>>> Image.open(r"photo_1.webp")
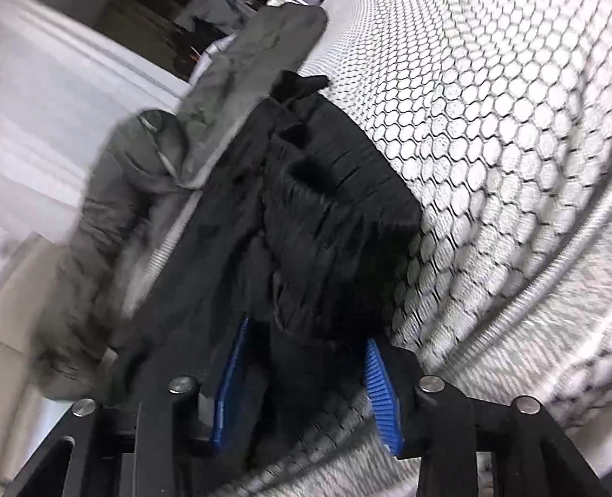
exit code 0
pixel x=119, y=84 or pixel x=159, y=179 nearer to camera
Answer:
Pixel x=159, y=179
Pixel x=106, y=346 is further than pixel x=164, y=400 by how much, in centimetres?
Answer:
74.8 centimetres
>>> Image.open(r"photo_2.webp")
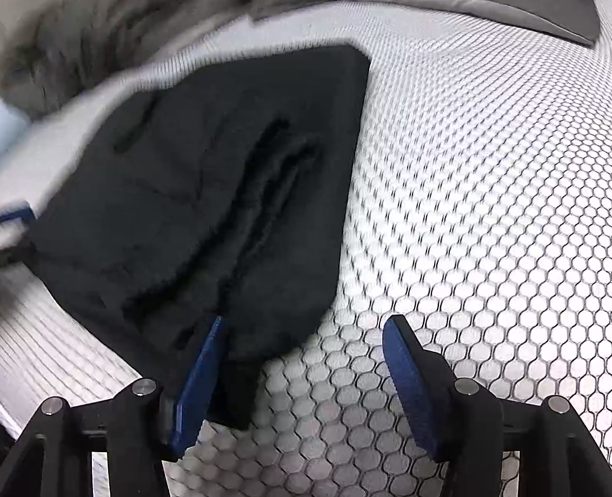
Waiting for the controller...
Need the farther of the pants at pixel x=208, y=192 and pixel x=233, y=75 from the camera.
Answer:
Pixel x=233, y=75
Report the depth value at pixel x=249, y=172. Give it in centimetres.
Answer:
17.4 centimetres
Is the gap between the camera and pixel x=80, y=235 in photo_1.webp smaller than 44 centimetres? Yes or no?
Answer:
No
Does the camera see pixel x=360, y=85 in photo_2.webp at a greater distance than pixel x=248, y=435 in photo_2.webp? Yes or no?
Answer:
Yes
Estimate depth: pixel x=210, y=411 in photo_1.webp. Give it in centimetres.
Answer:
6.7 centimetres
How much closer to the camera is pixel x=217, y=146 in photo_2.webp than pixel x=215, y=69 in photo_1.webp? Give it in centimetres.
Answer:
64.2 centimetres
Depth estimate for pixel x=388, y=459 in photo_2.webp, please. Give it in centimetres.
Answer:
9.6 centimetres
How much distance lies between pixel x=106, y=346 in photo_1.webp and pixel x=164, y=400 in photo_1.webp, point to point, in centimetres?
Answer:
96.8 centimetres
